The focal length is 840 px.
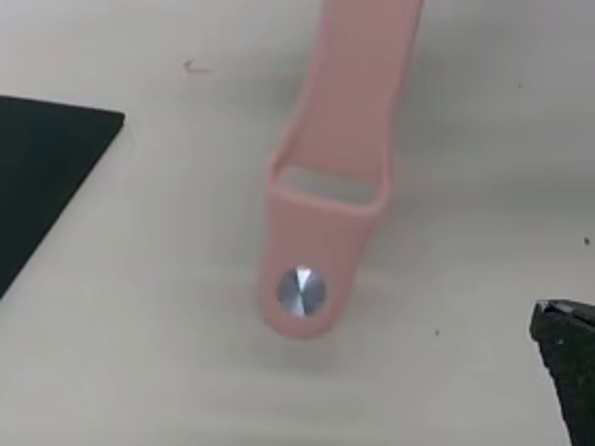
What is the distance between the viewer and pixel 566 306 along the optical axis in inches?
4.07

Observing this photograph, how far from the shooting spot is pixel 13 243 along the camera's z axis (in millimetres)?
264

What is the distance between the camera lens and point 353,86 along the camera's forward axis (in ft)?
0.601

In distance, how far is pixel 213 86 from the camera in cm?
31.4

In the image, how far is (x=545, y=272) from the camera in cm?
23.2

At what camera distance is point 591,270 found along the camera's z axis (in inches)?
9.13

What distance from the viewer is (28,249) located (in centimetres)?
26.2
